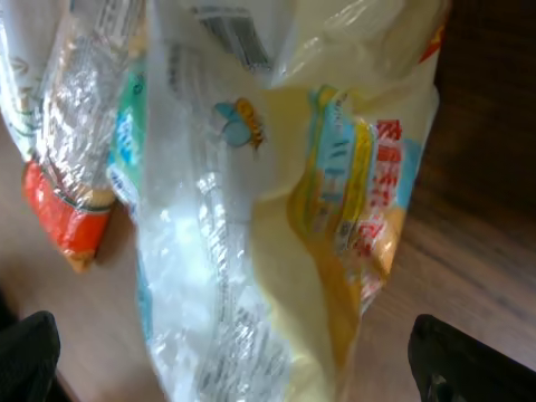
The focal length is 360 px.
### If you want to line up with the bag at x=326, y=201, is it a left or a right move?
right

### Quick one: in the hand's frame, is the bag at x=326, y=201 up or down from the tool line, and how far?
2.8 cm up

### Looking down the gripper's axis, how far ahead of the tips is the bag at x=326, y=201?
roughly 2.2 cm

